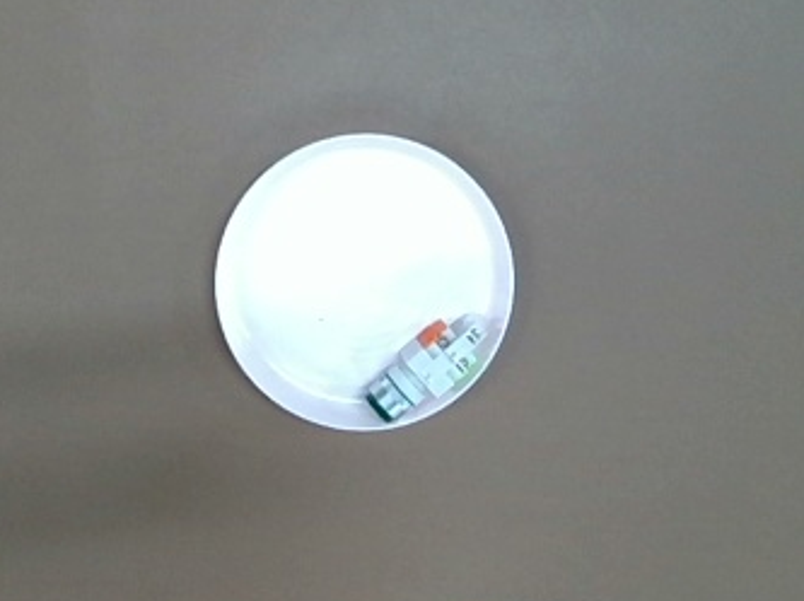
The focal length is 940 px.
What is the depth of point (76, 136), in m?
0.58
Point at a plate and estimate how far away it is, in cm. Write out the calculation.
Location: (365, 242)
Opposite edges: (216, 283), (513, 283)
Span in the image = 513 − 216 = 297 px
True span ≈ 18.5 cm
Distance from the camera = focal length × true span ÷ span in the image = 940 × 18.5 ÷ 297 = 58.6 cm
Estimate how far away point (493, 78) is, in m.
0.58
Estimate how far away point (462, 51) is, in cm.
57.9
